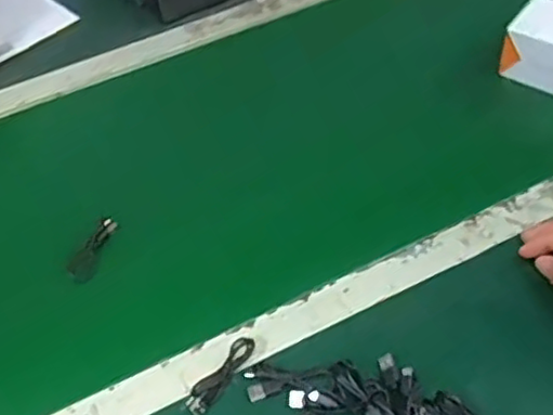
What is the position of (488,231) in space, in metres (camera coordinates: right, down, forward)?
(0.200, 0.023, 0.661)

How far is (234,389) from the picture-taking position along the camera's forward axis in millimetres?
571

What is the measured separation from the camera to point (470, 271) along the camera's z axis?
626 millimetres

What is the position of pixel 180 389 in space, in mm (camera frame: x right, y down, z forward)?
(-79, 149, 574)

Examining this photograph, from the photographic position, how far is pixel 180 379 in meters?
0.582

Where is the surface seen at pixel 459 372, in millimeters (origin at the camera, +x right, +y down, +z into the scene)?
(148, 133, 564)

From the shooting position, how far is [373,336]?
1.946 feet

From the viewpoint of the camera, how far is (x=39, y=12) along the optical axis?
92.6 centimetres

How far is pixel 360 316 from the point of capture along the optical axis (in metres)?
0.612

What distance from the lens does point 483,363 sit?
0.570 metres

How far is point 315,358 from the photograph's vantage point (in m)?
0.586

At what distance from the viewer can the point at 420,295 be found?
2.020ft
